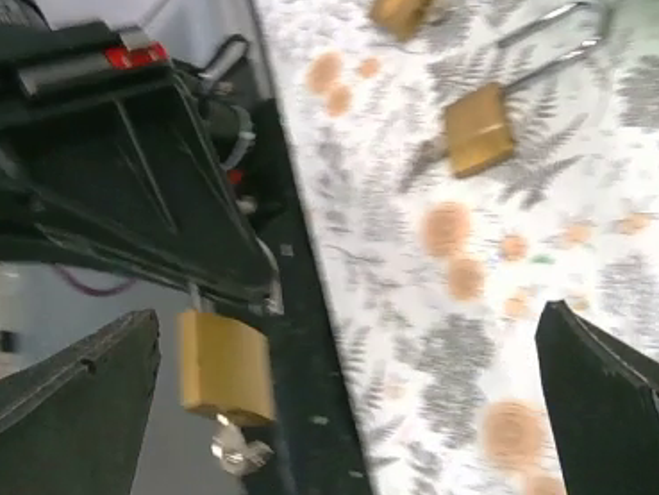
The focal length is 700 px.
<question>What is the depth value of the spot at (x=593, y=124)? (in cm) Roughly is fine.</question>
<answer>43 cm from the camera.</answer>
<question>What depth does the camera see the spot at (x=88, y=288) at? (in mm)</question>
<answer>824 mm or so.</answer>
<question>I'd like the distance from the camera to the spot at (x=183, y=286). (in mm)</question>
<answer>Somewhere near 237 mm.</answer>
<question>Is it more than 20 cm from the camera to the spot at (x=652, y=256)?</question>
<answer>Yes</answer>
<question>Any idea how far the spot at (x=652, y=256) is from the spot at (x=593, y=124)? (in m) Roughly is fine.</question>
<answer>It's about 0.09 m.</answer>
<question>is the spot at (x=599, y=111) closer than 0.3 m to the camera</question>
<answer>No</answer>
